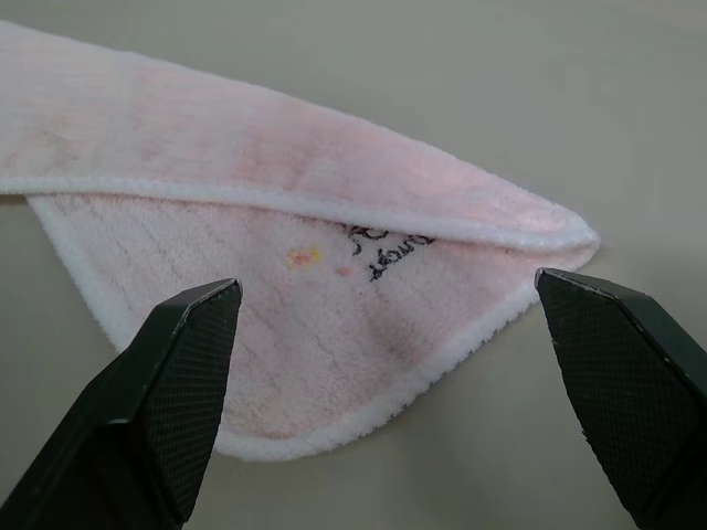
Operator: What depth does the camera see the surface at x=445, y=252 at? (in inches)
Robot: Maybe 7.0 inches.
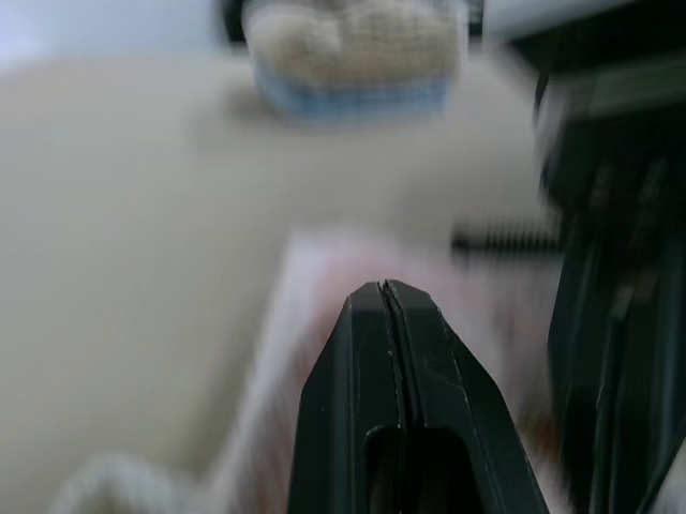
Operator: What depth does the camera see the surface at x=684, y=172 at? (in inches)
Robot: Maybe 3.6 inches.
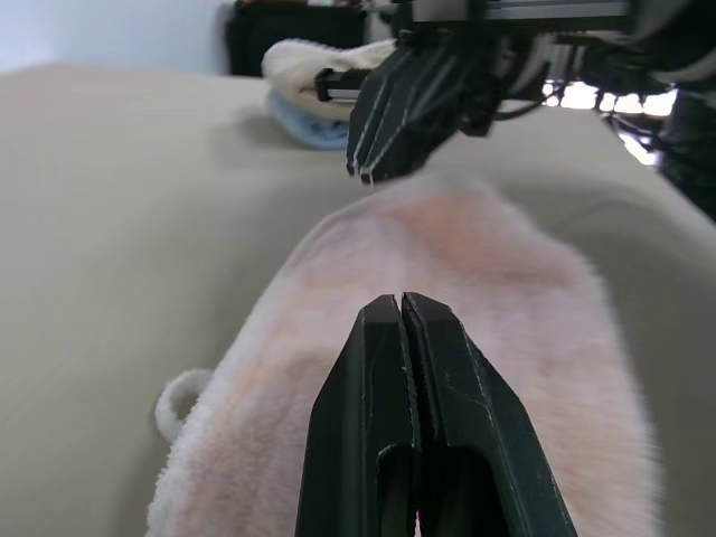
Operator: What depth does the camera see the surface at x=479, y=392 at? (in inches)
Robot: Maybe 2.6 inches.
